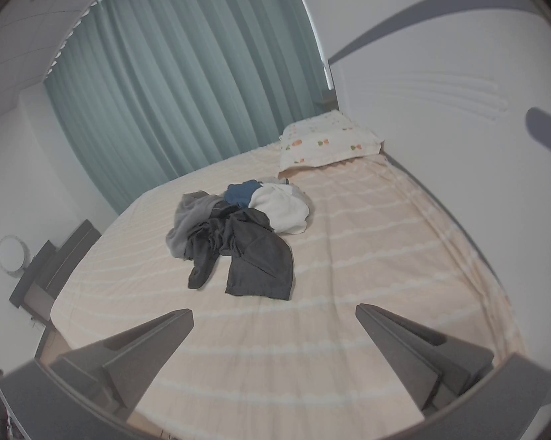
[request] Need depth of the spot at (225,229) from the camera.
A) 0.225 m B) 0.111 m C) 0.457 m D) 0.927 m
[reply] C
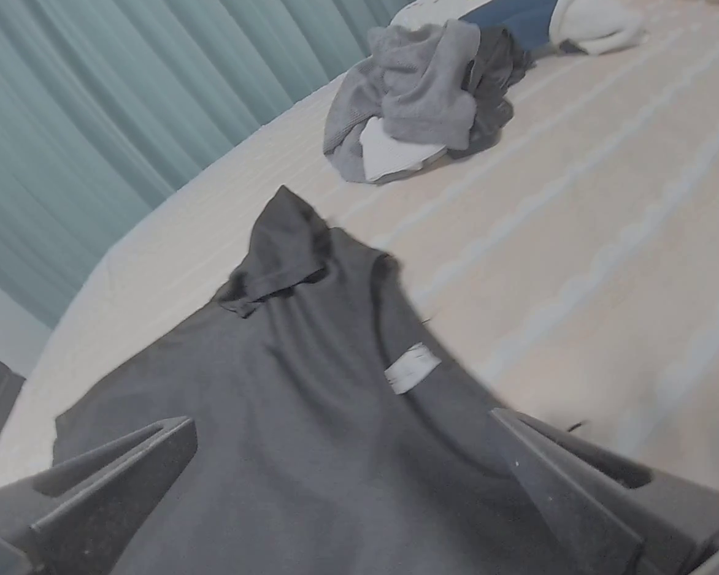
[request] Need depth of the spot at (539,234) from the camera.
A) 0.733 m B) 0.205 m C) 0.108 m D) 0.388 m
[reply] B
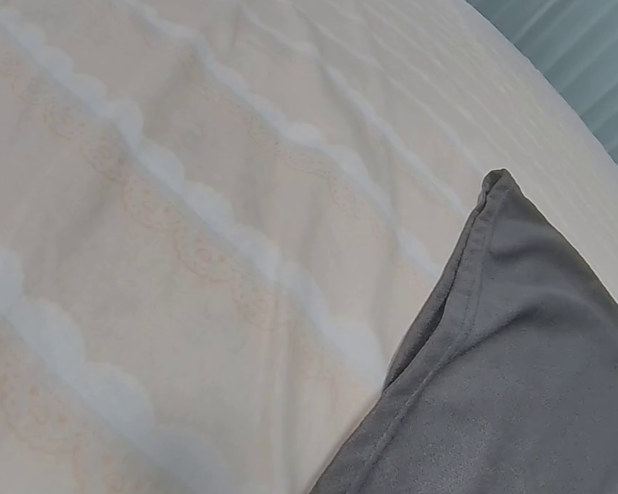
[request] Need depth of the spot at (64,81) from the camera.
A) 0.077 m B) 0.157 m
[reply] B
